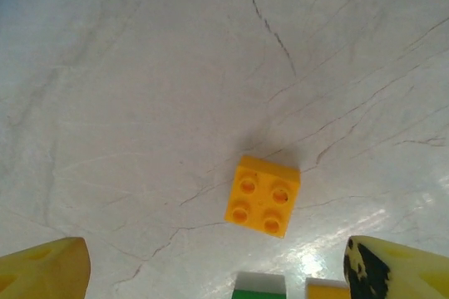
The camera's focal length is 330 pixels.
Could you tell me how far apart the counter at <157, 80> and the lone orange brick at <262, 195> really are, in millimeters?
Approximately 84 millimeters.
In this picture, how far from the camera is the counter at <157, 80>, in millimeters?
Approximately 181 millimeters.
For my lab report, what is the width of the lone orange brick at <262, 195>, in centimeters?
Approximately 3.1 centimeters.
